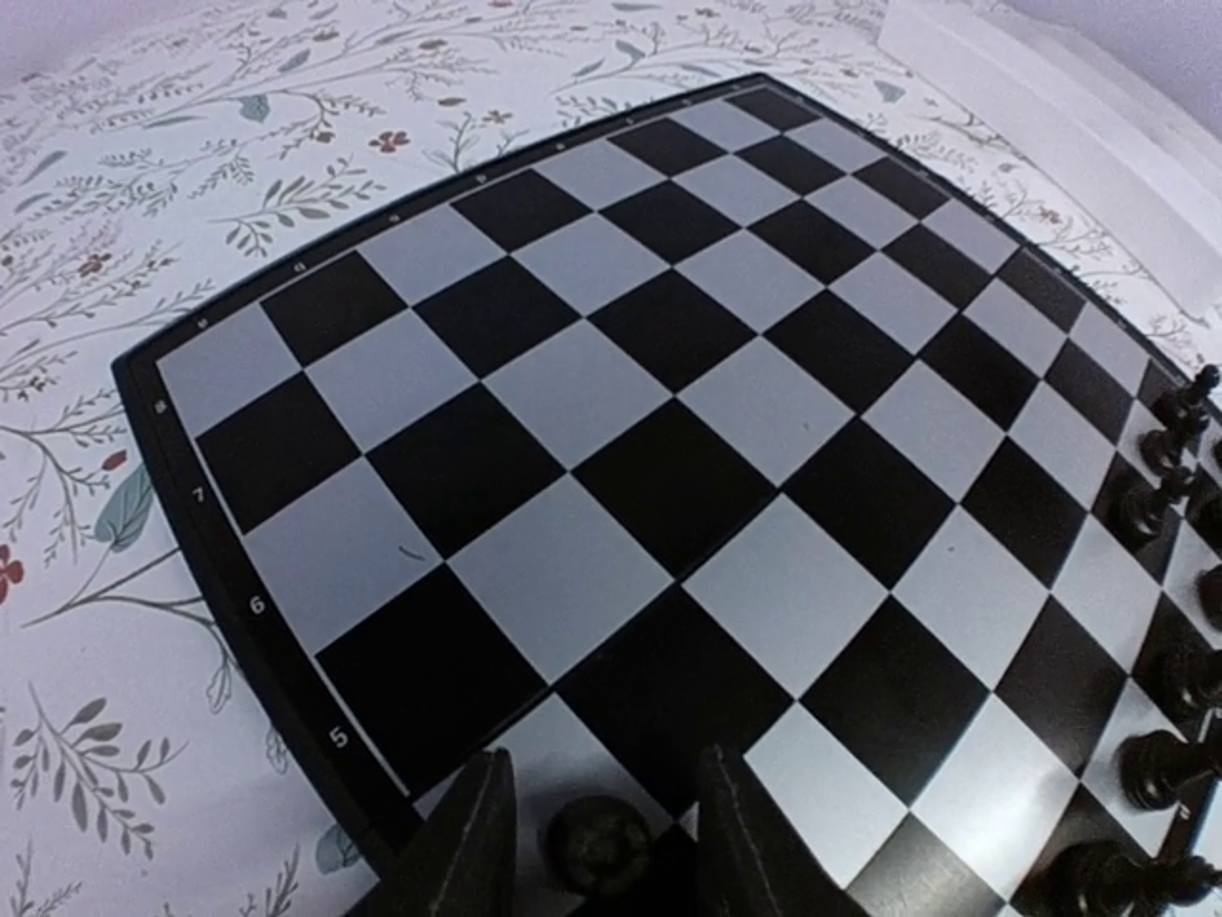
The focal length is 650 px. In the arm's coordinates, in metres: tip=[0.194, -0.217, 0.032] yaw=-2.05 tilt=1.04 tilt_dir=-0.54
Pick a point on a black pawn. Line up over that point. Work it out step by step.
Black pawn: pixel (1142, 507)
Spot straight below the gripper: (602, 783)
Error right in the picture ≈ 0.142 m
Error up in the picture ≈ 0.051 m
Picture right, in the arm's axes = (cos(yaw), sin(yaw)) = (cos(-2.05), sin(-2.05)) = (-0.461, -0.887)
Picture up, in the arm's axes = (-sin(yaw), cos(yaw)) = (0.887, -0.461)
Move = error right · picture right + error up · picture up = 0.142 · (-0.461, -0.887) + 0.051 · (0.887, -0.461) = (-0.020, -0.149) m
New position = tip + move = (0.194, -0.217) + (-0.020, -0.149) = (0.174, -0.366) m
Length of the move = √((-0.020)² + (-0.149)²) = 0.150 m
Lined up to begin with (within 0.02 m)? 0.150 ≥ 0.02, so no
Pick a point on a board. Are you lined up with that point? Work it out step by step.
Board: pixel (676, 434)
Spot straight below the gripper: (602, 783)
Error right in the picture ≈ 0.015 m
Error up in the picture ≈ 0.072 m
Picture right, in the arm's axes = (cos(yaw), sin(yaw)) = (cos(-2.05), sin(-2.05)) = (-0.461, -0.887)
Picture up, in the arm's axes = (-sin(yaw), cos(yaw)) = (0.887, -0.461)
Move = error right · picture right + error up · picture up = 0.015 · (-0.461, -0.887) + 0.072 · (0.887, -0.461) = (0.057, -0.046) m
New position = tip + move = (0.194, -0.217) + (0.057, -0.046) = (0.251, -0.263) m
Length of the move = √(0.057² + (-0.046)²) = 0.073 m
Lined up (within 0.02 m)? 0.073 ≥ 0.02, so no
